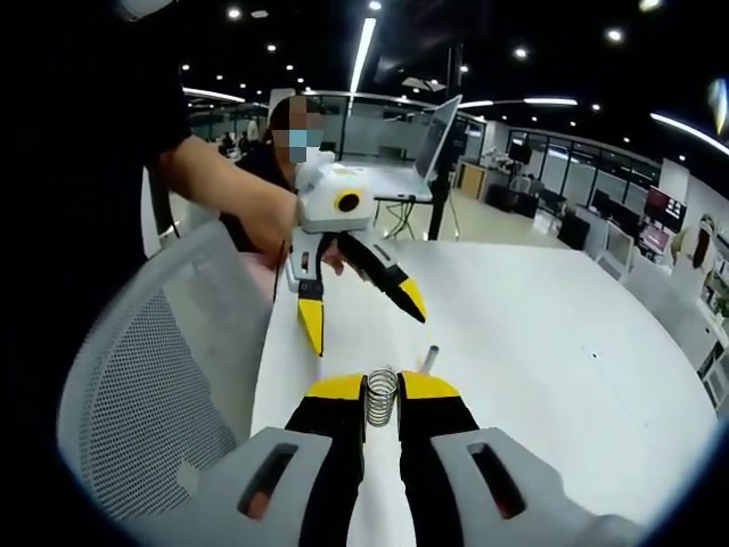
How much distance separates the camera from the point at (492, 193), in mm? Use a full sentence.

The point at (492, 193) is at a depth of 4324 mm.

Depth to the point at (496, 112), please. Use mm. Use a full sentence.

The distance from the camera to the point at (496, 112) is 4520 mm.

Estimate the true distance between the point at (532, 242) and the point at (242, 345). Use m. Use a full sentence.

The segment joining the point at (532, 242) and the point at (242, 345) has a length of 3.86 m.

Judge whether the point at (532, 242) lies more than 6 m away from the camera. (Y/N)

N

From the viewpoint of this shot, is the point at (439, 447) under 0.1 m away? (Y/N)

Y

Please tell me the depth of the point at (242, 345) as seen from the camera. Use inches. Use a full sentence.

In this image, the depth of the point at (242, 345) is roughly 11 in.

